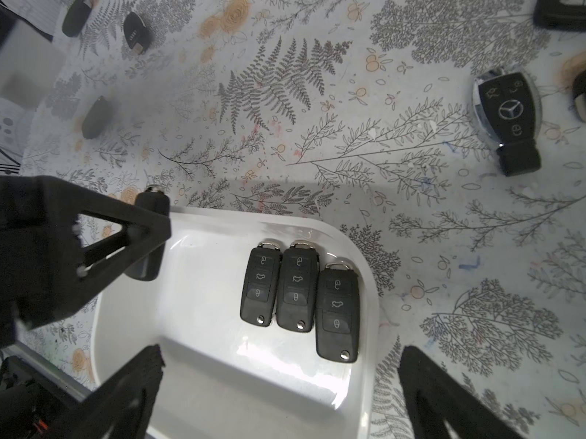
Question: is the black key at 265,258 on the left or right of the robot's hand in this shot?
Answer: left

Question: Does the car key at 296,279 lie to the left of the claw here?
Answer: no

